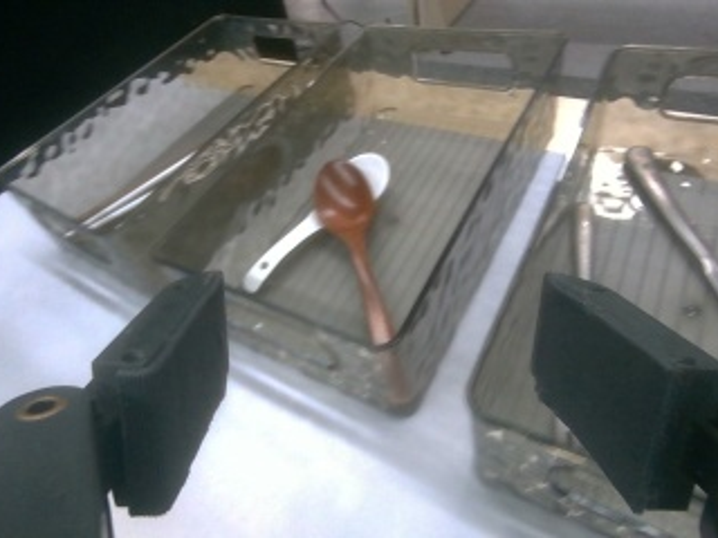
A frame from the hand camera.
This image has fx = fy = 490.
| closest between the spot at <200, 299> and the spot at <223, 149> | The spot at <200, 299> |
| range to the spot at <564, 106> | 382 millimeters |
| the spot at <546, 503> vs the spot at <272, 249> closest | The spot at <546, 503> |
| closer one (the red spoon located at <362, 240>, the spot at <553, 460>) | The spot at <553, 460> |
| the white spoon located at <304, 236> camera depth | 334 millimeters |
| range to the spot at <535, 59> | 346 millimeters |
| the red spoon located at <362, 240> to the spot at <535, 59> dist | 179 millimeters |
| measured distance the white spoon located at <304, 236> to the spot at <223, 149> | 82 millimeters |
